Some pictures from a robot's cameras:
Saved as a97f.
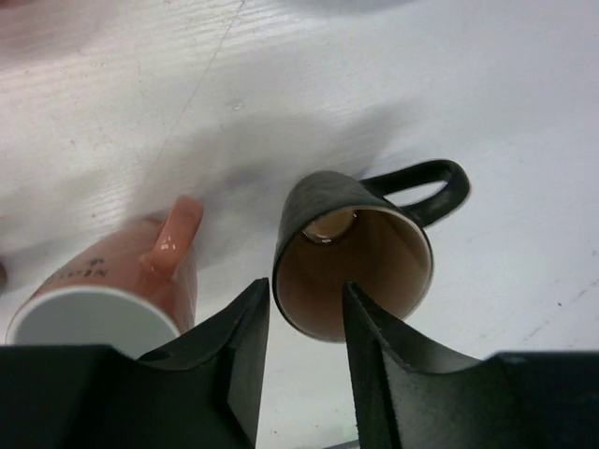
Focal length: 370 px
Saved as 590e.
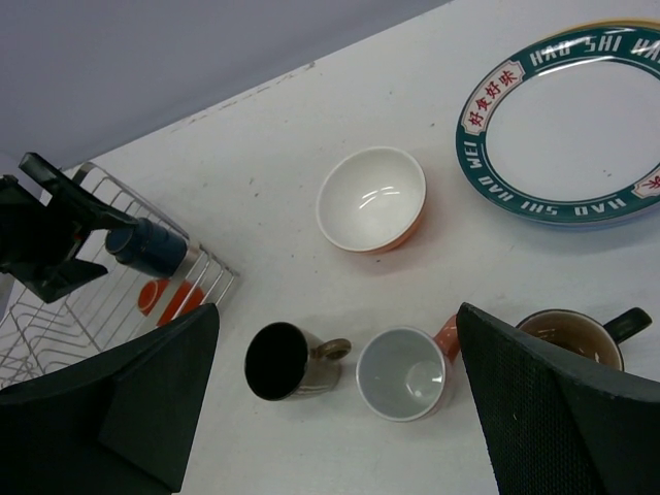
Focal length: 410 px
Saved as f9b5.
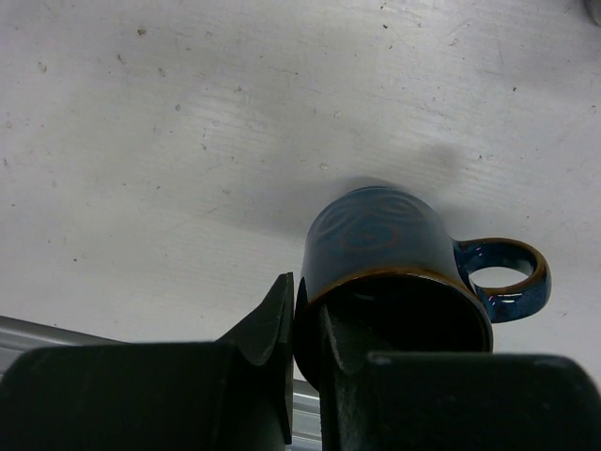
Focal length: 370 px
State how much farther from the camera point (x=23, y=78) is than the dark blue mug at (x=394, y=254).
about 0.047 meters
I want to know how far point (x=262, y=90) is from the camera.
about 0.158 meters
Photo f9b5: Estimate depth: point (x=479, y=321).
about 0.114 meters
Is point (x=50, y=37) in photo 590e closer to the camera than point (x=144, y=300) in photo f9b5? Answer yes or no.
no
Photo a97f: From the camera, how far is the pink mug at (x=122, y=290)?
about 0.136 meters
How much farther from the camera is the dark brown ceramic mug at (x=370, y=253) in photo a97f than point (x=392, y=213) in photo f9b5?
0.055 meters
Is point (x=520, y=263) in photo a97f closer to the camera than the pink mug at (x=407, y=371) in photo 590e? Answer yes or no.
yes
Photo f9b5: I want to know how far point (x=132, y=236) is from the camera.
about 0.199 meters
